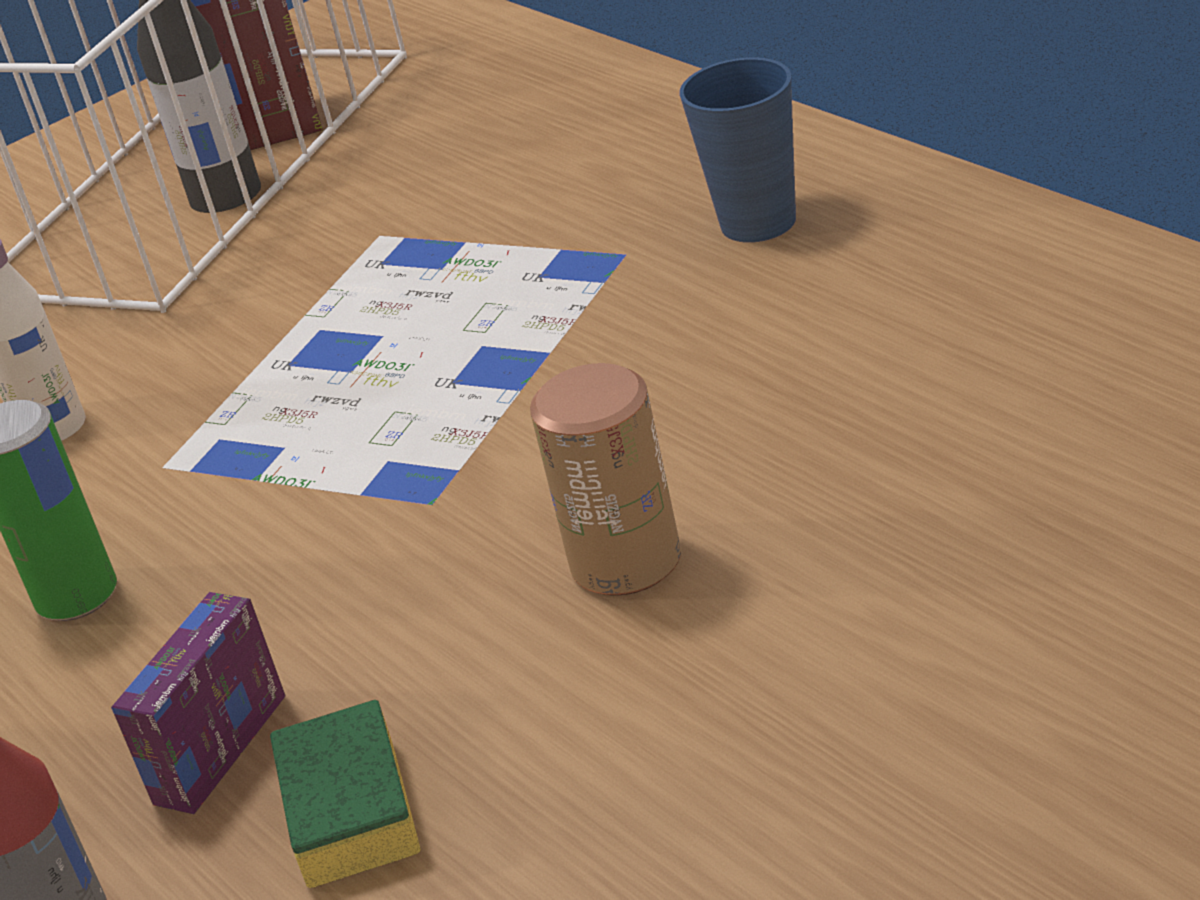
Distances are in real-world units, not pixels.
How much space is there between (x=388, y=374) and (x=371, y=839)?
1.535 feet

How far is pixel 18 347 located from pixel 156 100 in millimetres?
317

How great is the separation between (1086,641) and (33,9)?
3.370 ft

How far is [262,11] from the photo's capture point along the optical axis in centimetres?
170.6

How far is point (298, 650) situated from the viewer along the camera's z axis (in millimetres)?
1263

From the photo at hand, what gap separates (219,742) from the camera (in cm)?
117.7

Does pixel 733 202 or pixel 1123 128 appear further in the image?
pixel 1123 128

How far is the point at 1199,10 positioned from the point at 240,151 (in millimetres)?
2321

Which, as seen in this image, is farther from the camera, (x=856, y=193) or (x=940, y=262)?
(x=856, y=193)

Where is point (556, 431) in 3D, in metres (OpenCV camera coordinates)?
(-0.024, -0.010, 1.183)

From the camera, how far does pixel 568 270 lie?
61.34 inches

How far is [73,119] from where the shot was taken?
1.791 m

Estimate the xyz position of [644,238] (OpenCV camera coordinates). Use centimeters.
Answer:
(3.2, -15.3, 157.5)

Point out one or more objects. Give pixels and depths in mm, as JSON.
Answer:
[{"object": "box", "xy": [199, 702], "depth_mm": 1157}, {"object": "sponge", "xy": [343, 794], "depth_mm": 1109}]

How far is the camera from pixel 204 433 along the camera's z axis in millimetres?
1473

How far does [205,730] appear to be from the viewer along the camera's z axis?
3.822 ft

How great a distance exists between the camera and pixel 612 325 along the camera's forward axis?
1487 mm
